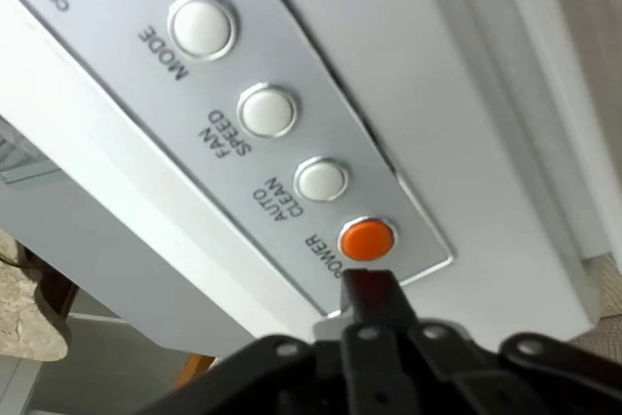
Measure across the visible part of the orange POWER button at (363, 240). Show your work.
Physical span ≈ 1.7 cm
Endpoints: (338, 240), (396, 240)
Apparent span = 396 - 338 = 58 px
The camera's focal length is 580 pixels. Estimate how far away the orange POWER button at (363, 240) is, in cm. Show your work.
Distance = focal length · physical span / apparent span = 580 · 1.7 / 58 = 17.0 cm
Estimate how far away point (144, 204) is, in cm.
16.0
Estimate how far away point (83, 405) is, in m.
1.372
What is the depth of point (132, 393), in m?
1.404
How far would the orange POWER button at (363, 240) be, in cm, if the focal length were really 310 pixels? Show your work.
Distance = focal length · physical span / apparent span = 310 · 1.7 / 58 = 9.1 cm
